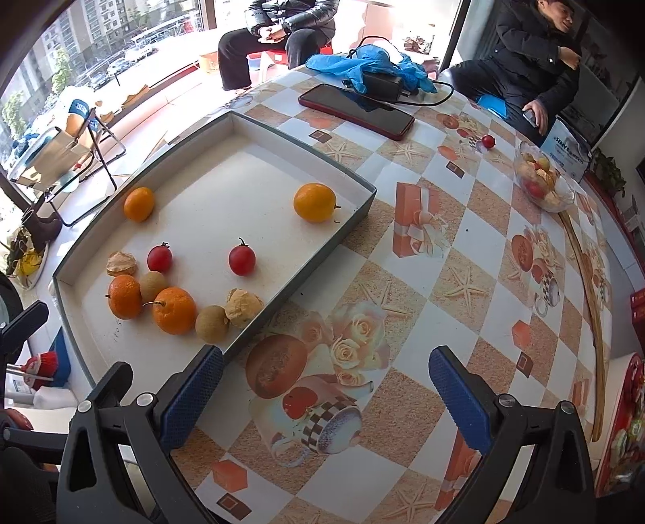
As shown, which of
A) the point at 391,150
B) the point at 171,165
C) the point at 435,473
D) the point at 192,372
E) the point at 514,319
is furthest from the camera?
the point at 391,150

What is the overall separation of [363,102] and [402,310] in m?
0.298

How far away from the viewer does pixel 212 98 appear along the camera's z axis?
3.849 feet

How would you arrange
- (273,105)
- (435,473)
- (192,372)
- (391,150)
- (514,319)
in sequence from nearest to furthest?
(192,372)
(435,473)
(514,319)
(391,150)
(273,105)

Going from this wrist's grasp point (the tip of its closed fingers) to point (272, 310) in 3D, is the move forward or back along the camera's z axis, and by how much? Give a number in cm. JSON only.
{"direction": "forward", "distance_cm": 4.8}

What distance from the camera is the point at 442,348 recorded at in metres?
0.102

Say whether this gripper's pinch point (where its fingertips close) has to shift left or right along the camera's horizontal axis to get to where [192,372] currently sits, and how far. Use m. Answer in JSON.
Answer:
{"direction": "left", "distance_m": 0.053}

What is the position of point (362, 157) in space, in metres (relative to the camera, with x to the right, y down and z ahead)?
(0.042, -0.135, 0.259)

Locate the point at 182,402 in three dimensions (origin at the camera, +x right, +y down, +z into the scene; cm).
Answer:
(-5.1, 4.5, 7.0)

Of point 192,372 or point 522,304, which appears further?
point 522,304

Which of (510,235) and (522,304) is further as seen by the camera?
(510,235)

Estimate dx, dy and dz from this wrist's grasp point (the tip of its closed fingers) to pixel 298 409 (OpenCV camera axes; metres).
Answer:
(-0.021, 0.061, 0.034)

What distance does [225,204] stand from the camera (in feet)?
0.723

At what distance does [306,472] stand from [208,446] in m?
0.078

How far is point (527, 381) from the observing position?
0.175 m

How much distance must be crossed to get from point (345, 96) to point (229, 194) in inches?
9.30

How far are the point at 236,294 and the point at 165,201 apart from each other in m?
0.150

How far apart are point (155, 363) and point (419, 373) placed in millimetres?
216

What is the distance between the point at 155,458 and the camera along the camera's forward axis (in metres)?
0.041

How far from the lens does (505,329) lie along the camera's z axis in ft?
0.641

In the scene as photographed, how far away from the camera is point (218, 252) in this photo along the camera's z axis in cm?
20.1

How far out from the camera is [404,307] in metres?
0.197

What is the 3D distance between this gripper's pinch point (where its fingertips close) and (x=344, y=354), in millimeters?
57

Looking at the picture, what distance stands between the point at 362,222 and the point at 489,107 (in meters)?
1.130

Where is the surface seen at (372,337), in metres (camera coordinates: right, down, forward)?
(0.037, 0.047, 0.186)

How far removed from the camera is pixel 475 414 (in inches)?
2.47

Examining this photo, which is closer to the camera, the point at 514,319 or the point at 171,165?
the point at 514,319
